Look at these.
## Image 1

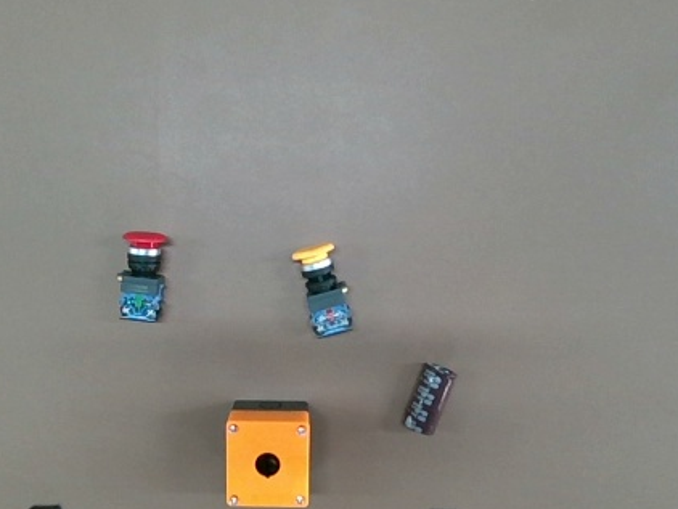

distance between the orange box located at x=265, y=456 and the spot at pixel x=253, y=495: 36 millimetres.
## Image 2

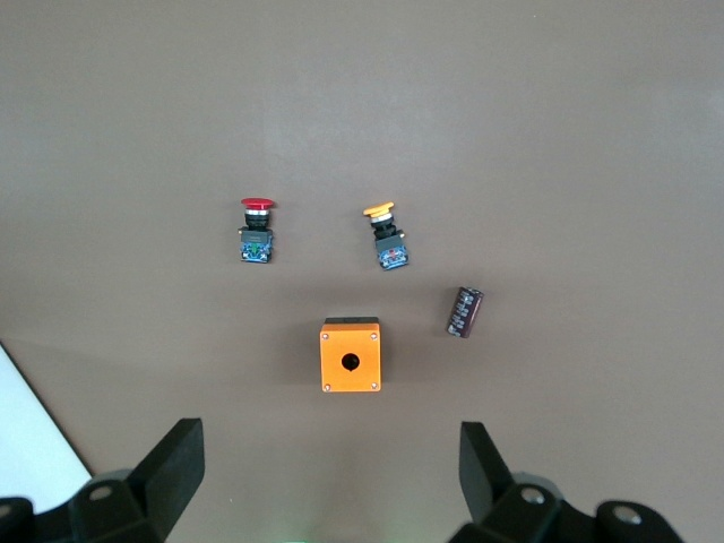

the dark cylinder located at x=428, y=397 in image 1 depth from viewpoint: 563 millimetres.
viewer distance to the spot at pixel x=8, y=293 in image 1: 557 millimetres.
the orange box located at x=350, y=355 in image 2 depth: 549 millimetres.
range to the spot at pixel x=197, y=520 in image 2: 642 millimetres.
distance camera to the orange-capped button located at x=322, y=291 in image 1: 554 millimetres.
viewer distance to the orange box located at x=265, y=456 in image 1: 543 millimetres.
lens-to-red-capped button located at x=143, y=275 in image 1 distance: 546 millimetres.
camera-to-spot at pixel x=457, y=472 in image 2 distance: 623 millimetres.
